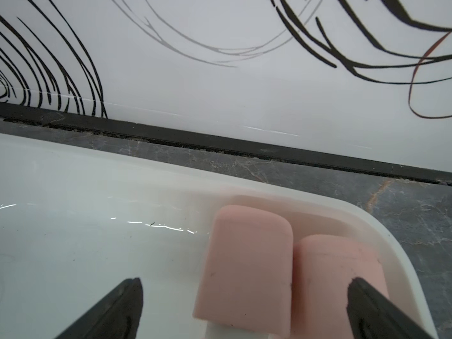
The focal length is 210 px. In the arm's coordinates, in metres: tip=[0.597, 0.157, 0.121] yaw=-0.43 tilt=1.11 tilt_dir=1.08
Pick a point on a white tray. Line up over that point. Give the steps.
White tray: at (64, 220)
Spot straight below the gripper: (239, 296)
Offset right in the picture ≈ -0.148 m
Offset up in the picture ≈ 0.059 m
Picture right, in the arm's axes = (cos(yaw), sin(yaw)) = (cos(-0.43), sin(-0.43)) = (0.909, -0.417)
Picture up, in the arm's axes = (-sin(yaw), cos(yaw)) = (0.417, 0.909)
Move = offset right × picture right + offset up × picture up = -0.148 × (0.909, -0.417) + 0.059 × (0.417, 0.909) = (-0.110, 0.115) m
Target = tip + move = (0.597, 0.157) + (-0.110, 0.115) = (0.487, 0.272) m
Length of the move = √((-0.110)² + 0.115²) = 0.159 m
Lined up before moving (within 0.02 m)? 0.159 ≥ 0.02, so no
